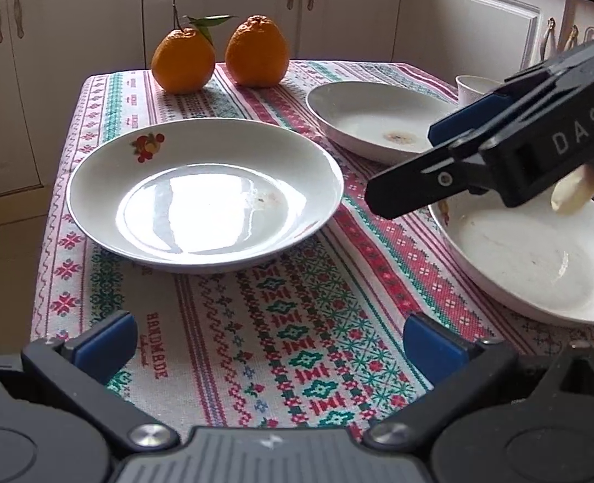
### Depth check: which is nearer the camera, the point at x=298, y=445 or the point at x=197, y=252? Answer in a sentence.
Pretty sure it's the point at x=298, y=445.

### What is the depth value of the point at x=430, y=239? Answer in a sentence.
It's 27.9 centimeters away.

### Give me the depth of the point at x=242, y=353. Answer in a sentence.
I'd say 19.4 centimeters.

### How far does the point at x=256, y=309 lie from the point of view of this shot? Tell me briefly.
21.7 centimeters from the camera.

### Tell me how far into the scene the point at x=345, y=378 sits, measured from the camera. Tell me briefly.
Somewhere near 18.7 centimeters.

